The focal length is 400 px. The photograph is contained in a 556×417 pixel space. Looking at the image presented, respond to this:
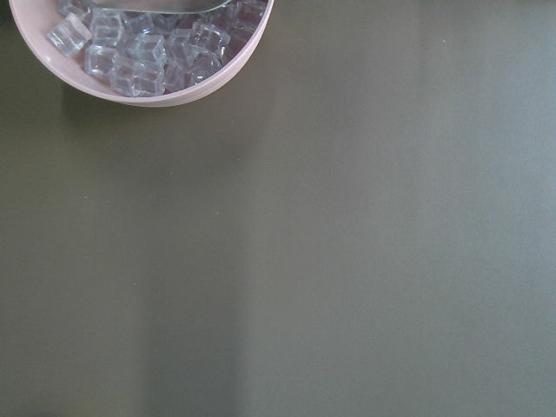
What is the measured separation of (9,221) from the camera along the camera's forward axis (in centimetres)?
38.2

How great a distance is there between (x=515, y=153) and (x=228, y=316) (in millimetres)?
310

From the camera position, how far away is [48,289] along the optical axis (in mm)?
379

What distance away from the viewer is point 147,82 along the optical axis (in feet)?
1.109

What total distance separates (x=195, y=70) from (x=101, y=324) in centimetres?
24.8

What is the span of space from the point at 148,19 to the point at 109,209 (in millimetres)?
175

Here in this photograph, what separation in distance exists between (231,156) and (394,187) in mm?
157

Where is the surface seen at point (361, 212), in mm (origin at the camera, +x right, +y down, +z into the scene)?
(78, 5, 377)

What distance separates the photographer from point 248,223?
0.379 m

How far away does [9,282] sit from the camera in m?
0.380

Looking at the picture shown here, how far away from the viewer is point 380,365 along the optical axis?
0.371 metres

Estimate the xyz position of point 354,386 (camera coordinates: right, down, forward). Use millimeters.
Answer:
(70, 165, 371)

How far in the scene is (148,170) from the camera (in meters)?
0.383

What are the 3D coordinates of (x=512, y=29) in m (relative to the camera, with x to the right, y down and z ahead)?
(0.223, -0.170, 0.382)

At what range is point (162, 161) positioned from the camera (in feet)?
1.256

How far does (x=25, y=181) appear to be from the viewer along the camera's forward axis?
1.259 ft

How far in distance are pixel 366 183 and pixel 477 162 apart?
0.349 feet

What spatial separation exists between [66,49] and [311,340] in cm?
32.8
